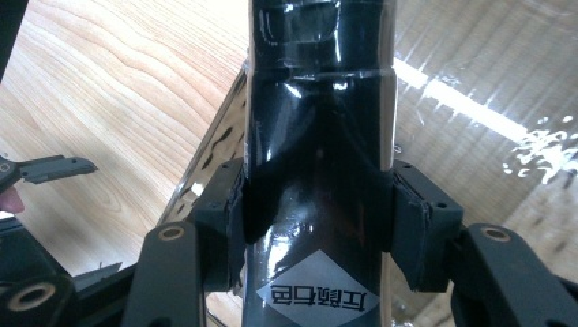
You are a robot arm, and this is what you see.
What's the camera depth reading for the grey diamond label at column 318, row 289?
[1] 7.4 centimeters
[2] 3.4 centimeters
-> [1]
distance from camera to point column 544, row 165?
[1] 8.2 centimeters
[2] 16.1 centimeters
[3] 31.7 centimeters
[4] 4.2 centimeters
-> [2]
Could you estimate how far point column 108, row 232 is from the camera?
[1] 26.5 centimeters
[2] 15.4 centimeters
-> [1]
What is the direct line distance between the grey diamond label at column 318, row 289 and point column 199, row 124?
[1] 17.8 centimeters
[2] 12.2 centimeters
-> [1]
